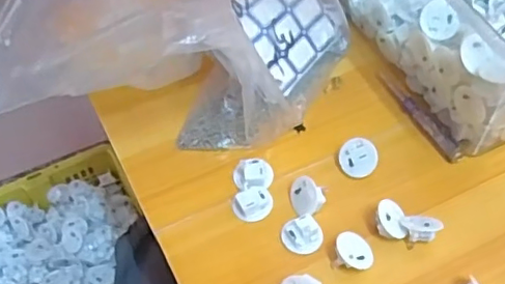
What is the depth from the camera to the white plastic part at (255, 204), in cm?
48.7
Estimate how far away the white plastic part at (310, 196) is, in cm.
48.3
